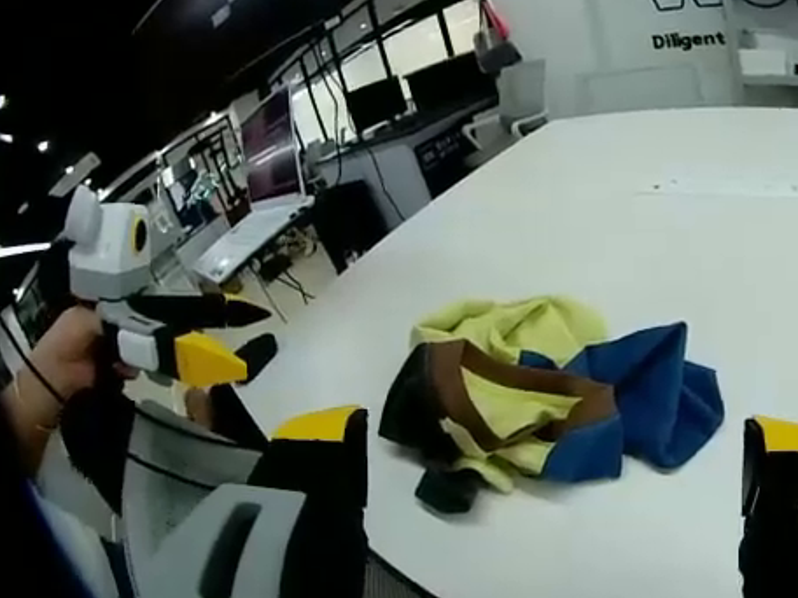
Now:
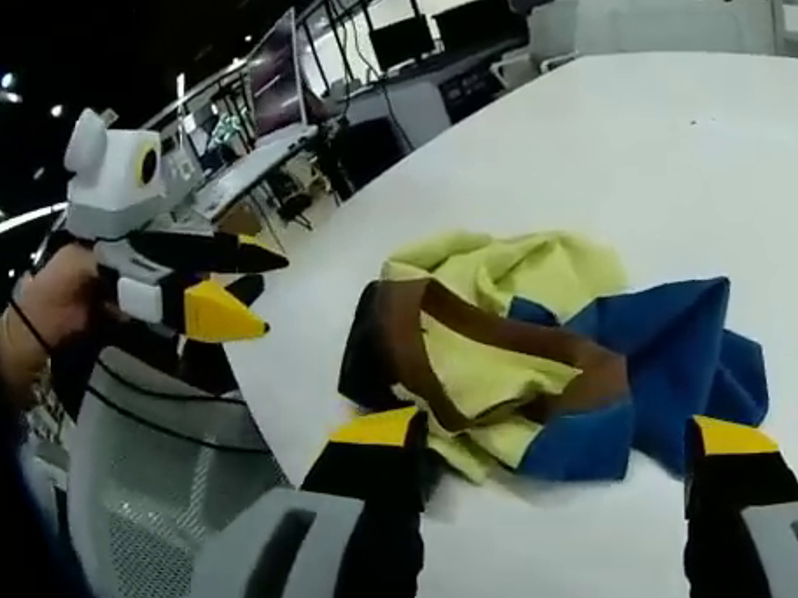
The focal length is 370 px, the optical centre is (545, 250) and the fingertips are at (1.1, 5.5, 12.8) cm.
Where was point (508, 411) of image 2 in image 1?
[528, 434]
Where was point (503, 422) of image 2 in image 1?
[524, 442]
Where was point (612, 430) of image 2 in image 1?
[607, 441]
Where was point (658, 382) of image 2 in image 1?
[638, 403]
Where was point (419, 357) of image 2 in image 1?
[463, 399]
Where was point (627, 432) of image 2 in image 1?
[619, 442]
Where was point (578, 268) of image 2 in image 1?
[568, 324]
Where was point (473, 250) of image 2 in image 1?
[481, 314]
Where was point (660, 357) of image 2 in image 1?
[638, 385]
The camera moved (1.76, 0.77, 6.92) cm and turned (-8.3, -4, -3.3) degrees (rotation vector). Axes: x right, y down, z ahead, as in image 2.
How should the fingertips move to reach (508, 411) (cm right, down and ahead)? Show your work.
Same point in image 1: (528, 434)
Lens distortion: too large to triangulate
Depth ≈ 17.9 cm
Right of the camera ≈ -1.9 cm
Down from the camera ≈ 8.4 cm
From the fingertips = (right, down, depth) − fingertips = (-1.9, 8.4, 17.9) − (1.1, 5.5, 12.8) = (-3.0, 2.9, 5.1) cm
Between the fingers? no
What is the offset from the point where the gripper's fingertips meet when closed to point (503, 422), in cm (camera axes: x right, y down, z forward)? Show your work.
Same point in image 1: (524, 442)
Lens distortion: too large to triangulate
Depth ≈ 17.2 cm
Right of the camera ≈ -2.2 cm
Down from the camera ≈ 8.7 cm
From the fingertips = (right, down, depth) − fingertips = (-2.2, 8.7, 17.2) − (1.1, 5.5, 12.8) = (-3.3, 3.2, 4.4) cm
Between the fingers? no
